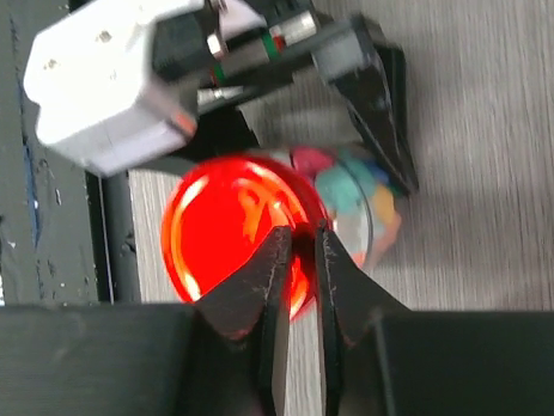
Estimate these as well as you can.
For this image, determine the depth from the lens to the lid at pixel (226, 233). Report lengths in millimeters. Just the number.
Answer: 164
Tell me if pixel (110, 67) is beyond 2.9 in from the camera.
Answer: yes
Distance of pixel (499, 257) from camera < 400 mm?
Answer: yes
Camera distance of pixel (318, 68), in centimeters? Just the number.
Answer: 16.4
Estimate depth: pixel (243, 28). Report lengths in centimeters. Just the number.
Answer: 16.8
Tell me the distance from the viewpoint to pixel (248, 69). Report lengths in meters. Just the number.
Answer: 0.173
